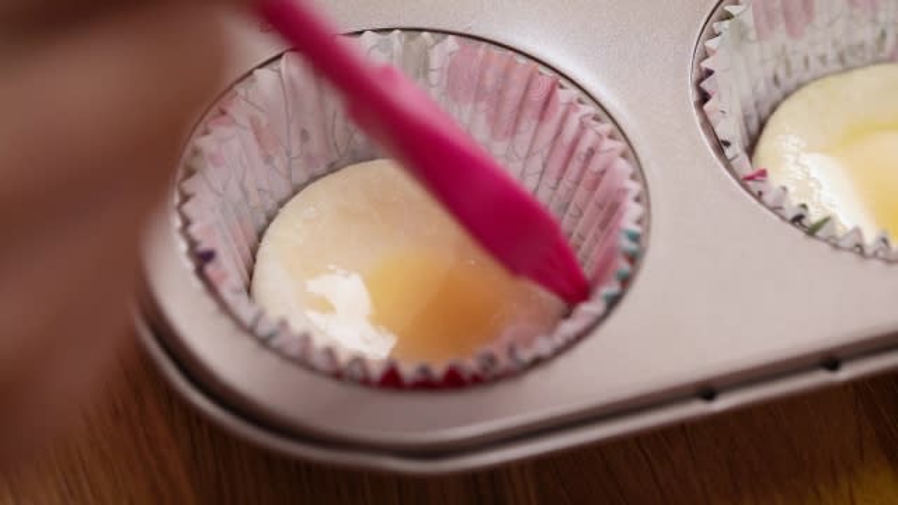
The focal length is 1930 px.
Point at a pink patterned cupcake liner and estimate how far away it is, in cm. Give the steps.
Location: (323, 140)
Edges: (184, 187), (639, 183)
Size in pixels = √((639 - 184)² + (187 - 183)²) = 455 px
Real size ≈ 6.8 cm
Depth = focal length · real size / size in pixels = 1930 · 6.8 / 455 = 28.8 cm
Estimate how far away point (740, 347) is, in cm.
26.4
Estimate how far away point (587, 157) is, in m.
0.286
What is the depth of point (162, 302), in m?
0.263
